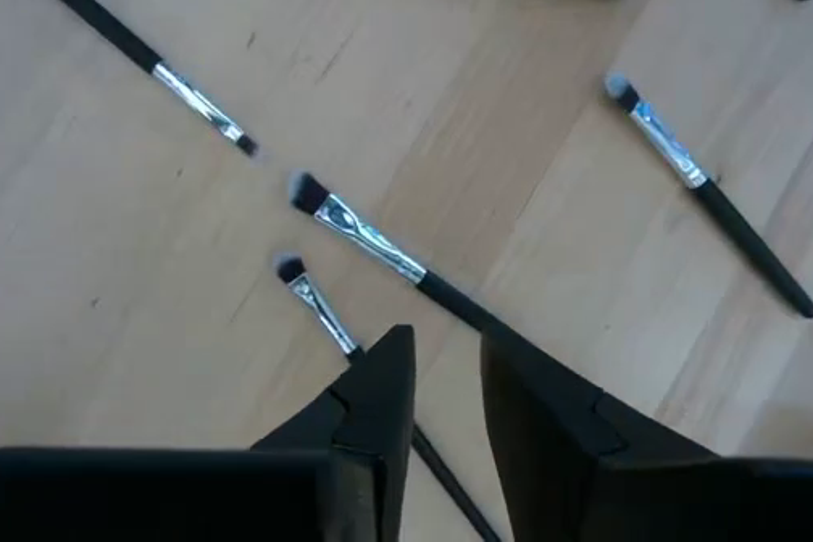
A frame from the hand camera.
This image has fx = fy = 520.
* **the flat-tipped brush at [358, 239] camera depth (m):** 0.172
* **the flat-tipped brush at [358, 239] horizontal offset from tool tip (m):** 0.023 to the left
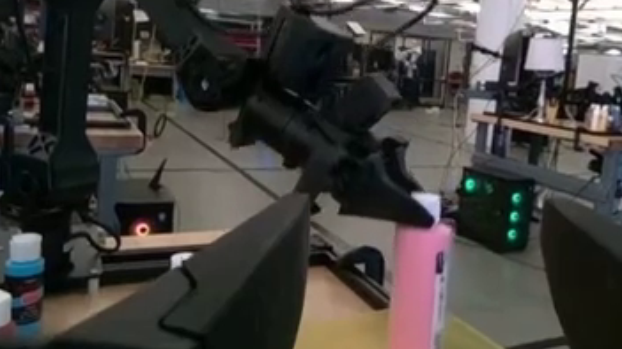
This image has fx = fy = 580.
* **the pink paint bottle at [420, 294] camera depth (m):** 0.502
